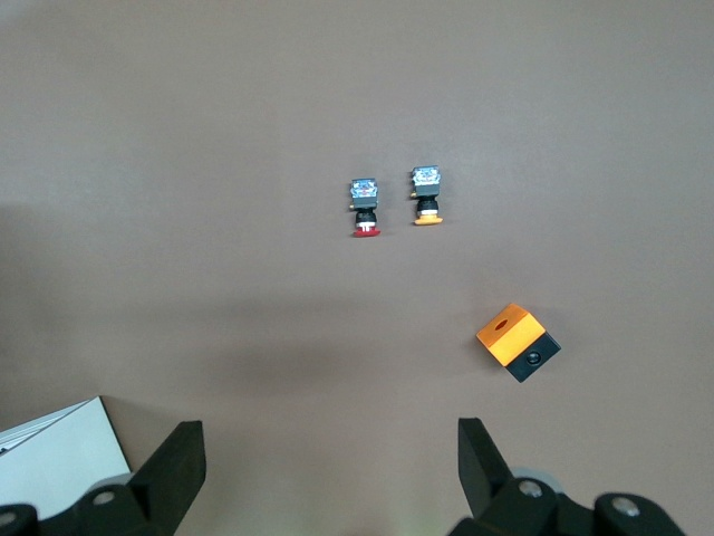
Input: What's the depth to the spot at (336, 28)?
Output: I'd estimate 0.595 m.
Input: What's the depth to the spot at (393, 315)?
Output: I'd estimate 0.637 m.
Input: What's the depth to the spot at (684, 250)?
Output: I'd estimate 0.607 m.
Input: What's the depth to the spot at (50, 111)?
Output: I'd estimate 0.625 m.
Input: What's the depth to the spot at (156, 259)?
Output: I'd estimate 0.643 m.
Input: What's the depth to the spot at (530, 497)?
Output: I'd estimate 0.101 m.
